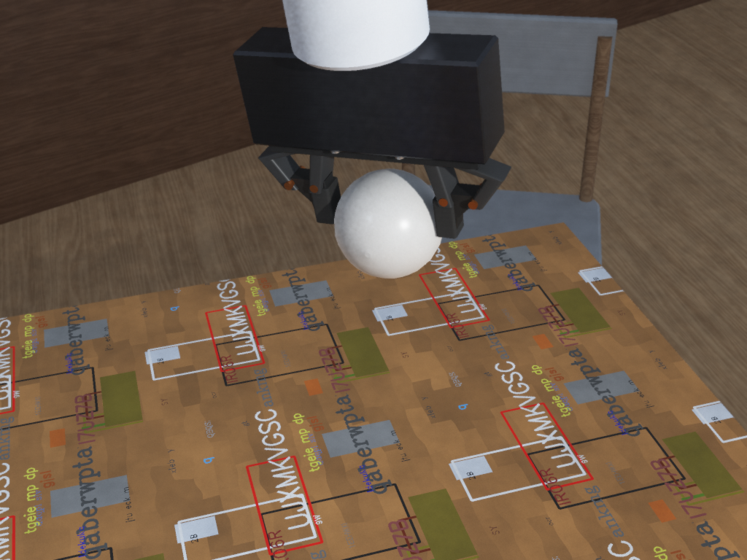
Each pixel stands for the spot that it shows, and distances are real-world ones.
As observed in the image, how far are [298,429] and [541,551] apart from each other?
0.769ft

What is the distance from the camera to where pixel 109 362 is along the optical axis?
0.954m

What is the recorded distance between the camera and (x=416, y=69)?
1.465ft

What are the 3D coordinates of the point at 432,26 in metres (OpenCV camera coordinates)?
(0.117, -0.499, 2.000)

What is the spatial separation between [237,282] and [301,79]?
605mm

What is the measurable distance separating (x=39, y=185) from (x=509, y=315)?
2323 mm

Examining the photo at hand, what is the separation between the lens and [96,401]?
0.908 metres

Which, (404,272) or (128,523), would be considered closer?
(404,272)

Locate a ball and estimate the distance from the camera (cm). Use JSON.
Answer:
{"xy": [386, 224], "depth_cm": 49.8}

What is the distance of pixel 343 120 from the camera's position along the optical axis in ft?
1.570

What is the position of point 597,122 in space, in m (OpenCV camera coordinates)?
(0.451, -0.318, 2.042)

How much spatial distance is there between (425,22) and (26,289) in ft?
8.072

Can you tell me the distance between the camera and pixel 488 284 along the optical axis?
1.051m

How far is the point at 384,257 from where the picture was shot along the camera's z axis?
504 millimetres

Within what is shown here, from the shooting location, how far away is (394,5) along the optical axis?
43.0cm

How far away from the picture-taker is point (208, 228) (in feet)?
9.724

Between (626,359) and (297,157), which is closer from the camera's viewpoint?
(626,359)

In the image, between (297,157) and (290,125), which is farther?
(297,157)
